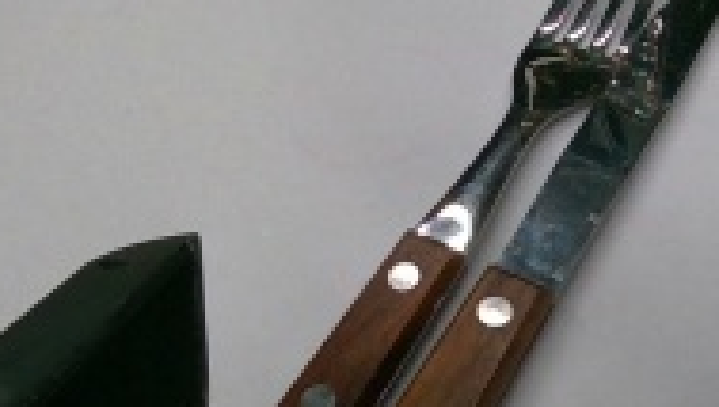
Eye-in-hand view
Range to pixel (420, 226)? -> 0.157 meters.
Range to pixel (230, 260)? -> 0.169 meters.
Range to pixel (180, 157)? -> 0.191 meters.
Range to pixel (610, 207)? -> 0.157 meters.
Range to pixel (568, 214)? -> 0.153 meters.
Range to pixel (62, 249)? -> 0.181 meters.
